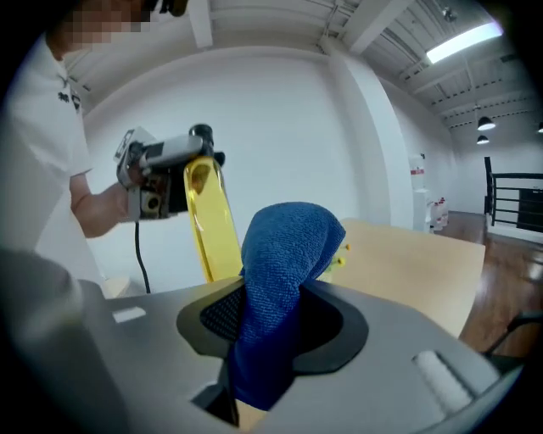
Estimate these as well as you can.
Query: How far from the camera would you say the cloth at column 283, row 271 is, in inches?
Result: 3.2 inches
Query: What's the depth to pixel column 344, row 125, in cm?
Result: 98.8 centimeters
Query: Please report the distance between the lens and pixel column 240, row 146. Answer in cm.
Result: 85.0 centimeters
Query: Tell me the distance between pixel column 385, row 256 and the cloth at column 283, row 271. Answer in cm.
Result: 58.8 centimeters
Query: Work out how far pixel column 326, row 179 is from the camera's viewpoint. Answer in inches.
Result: 39.3 inches
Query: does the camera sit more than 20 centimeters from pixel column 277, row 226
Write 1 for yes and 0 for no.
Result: 0
